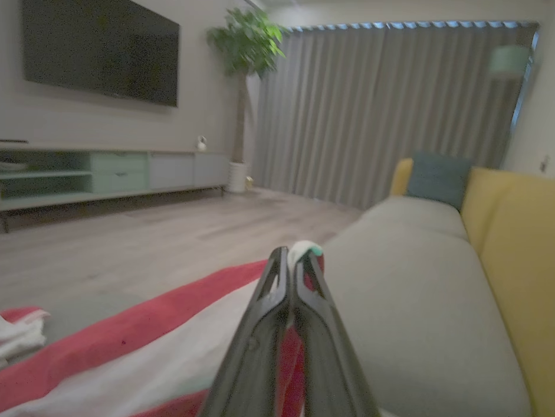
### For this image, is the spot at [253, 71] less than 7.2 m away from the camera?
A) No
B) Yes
B

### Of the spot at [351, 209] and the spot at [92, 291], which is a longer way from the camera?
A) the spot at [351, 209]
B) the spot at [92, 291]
A

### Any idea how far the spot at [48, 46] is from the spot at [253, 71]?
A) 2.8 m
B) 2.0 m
B

